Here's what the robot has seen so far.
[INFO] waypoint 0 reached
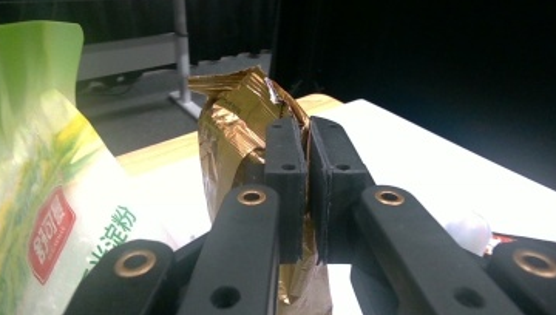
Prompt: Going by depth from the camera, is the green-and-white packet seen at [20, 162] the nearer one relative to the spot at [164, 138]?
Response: yep

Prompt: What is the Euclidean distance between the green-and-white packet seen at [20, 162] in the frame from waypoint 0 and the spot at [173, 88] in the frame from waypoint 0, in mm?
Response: 2050 mm

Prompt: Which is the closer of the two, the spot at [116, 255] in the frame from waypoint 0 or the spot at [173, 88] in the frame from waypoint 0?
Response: the spot at [116, 255] in the frame from waypoint 0

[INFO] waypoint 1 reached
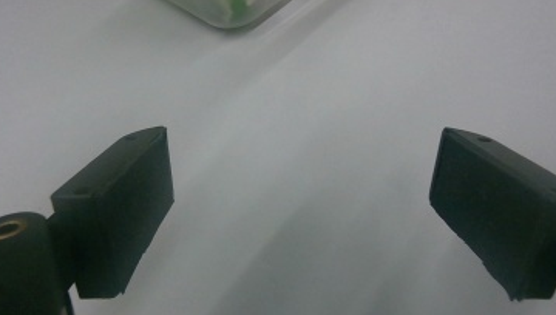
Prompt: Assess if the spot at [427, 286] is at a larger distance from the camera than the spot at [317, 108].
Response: nope

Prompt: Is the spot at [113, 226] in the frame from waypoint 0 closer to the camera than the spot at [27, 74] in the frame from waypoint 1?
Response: yep

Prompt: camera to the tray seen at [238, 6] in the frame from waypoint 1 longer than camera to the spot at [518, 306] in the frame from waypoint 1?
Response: yep

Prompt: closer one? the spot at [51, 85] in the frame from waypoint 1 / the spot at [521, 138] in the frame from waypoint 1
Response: the spot at [521, 138] in the frame from waypoint 1

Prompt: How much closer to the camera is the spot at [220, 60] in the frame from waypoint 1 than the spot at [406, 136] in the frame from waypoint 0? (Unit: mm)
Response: 274 mm

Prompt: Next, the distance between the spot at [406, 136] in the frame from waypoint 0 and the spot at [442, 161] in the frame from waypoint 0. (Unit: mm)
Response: 63 mm

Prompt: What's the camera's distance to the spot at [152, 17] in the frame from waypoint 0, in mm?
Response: 1731 mm

